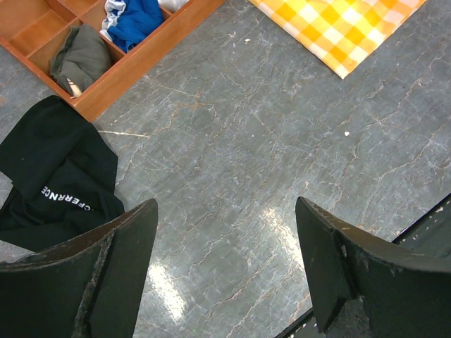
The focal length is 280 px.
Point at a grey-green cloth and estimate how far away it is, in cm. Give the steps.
Location: (82, 60)
Edges: (56, 81), (100, 37)
Size in pixels = √((100 - 56)² + (81 - 37)²) = 62 px
Actual size ≈ 7.7 cm
Depth = focal length · actual size / size in pixels = 280 · 7.7 / 62 = 34.8 cm
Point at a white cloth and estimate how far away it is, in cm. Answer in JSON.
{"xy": [111, 19], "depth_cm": 36.5}
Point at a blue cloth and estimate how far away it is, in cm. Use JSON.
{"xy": [141, 17], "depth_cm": 35.3}
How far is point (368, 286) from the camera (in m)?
0.071
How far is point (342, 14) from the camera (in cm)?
43.8
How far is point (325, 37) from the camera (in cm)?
42.6
